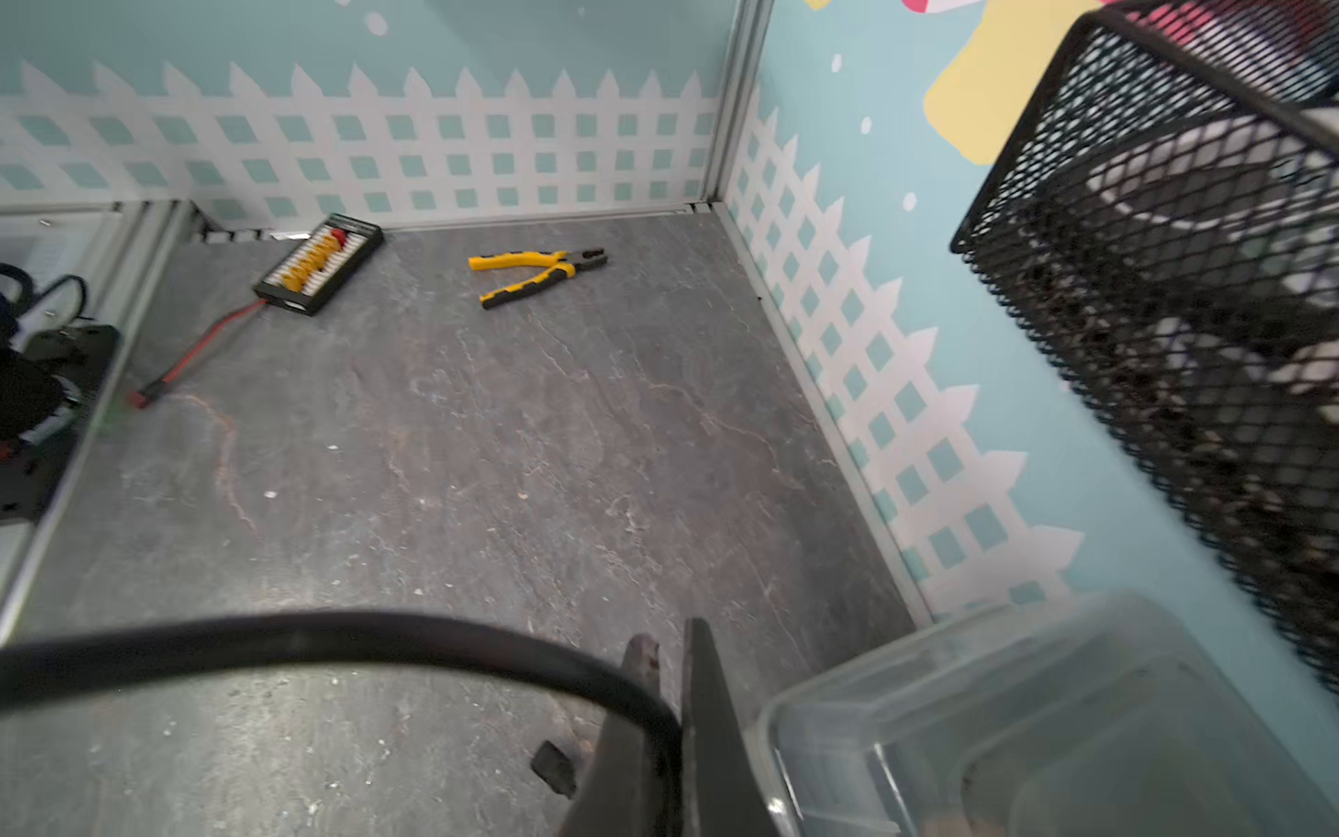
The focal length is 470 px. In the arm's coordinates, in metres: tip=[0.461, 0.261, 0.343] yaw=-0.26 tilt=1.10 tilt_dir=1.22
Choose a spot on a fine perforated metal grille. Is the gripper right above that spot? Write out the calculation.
Fine perforated metal grille: at (1151, 231)
Where the gripper would land: (588, 741)
Gap right in the picture ≈ 0.151 m
Gap up in the picture ≈ 0.115 m
Picture right, in the arm's axes = (cos(yaw), sin(yaw)) = (cos(-0.26), sin(-0.26)) = (0.966, -0.257)
Picture up, in the arm's axes = (-sin(yaw), cos(yaw)) = (0.257, 0.966)
Move = gap right · picture right + gap up · picture up = 0.151 · (0.966, -0.257) + 0.115 · (0.257, 0.966) = (0.175, 0.072) m
Target = tip + move = (0.461, 0.261) + (0.175, 0.072) = (0.636, 0.333) m
Length of the move = √(0.175² + 0.072²) = 0.189 m
Lined up (within 0.02 m)? 0.189 ≥ 0.02, so no
